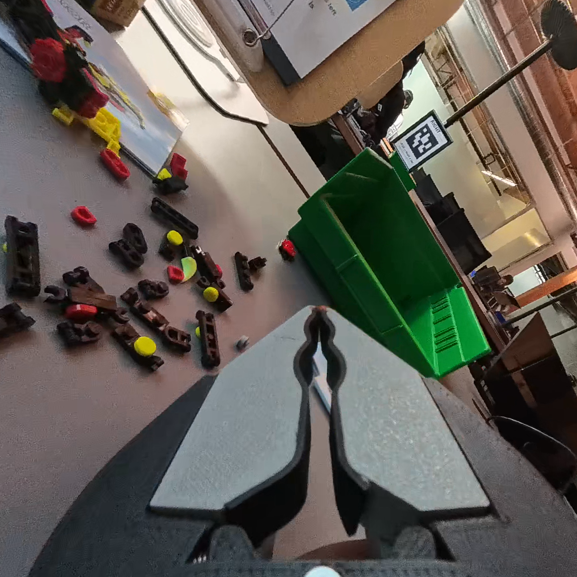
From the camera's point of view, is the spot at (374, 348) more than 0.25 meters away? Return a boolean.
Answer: False
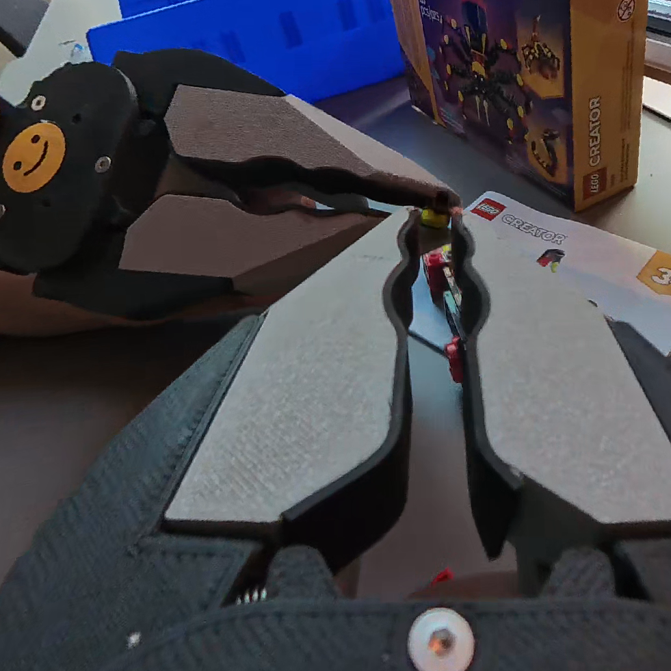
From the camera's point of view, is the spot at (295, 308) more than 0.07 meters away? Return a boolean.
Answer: True
